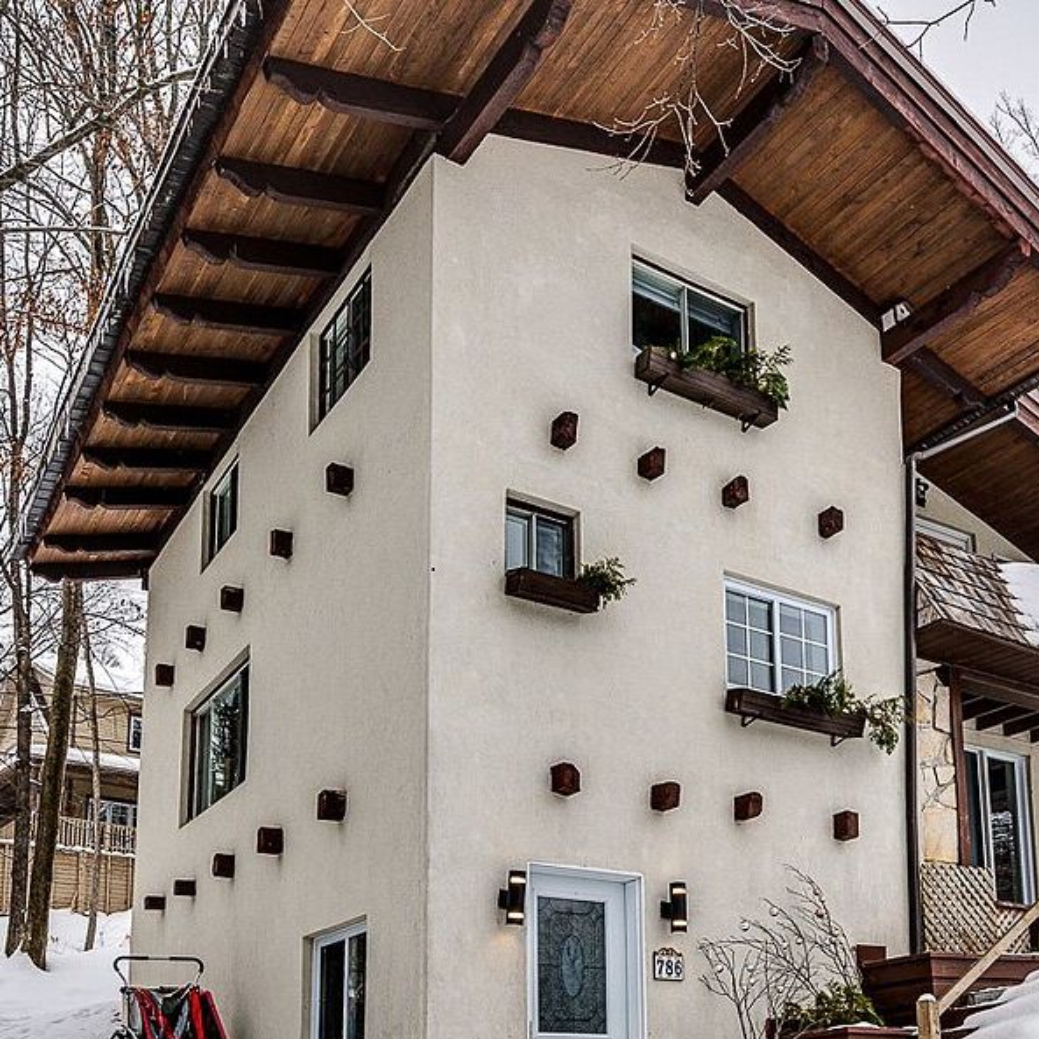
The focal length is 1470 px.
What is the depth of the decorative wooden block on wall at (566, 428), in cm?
962.5
